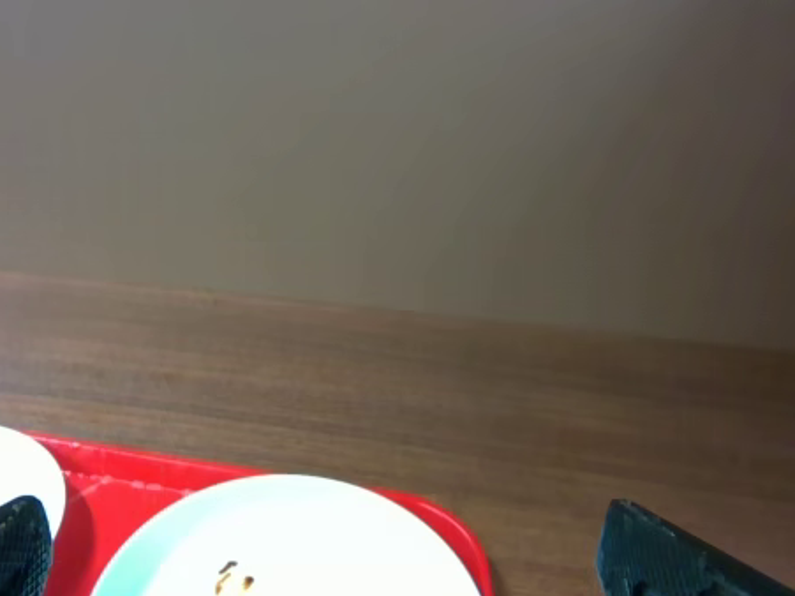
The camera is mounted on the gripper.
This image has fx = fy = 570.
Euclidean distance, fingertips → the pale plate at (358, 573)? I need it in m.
Around 0.230 m to the pale plate at (358, 573).
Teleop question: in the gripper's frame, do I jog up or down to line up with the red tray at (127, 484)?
Move down.
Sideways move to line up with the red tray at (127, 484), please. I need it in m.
That's 0.125 m left.
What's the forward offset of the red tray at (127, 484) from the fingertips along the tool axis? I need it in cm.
That'd be 20.9 cm.
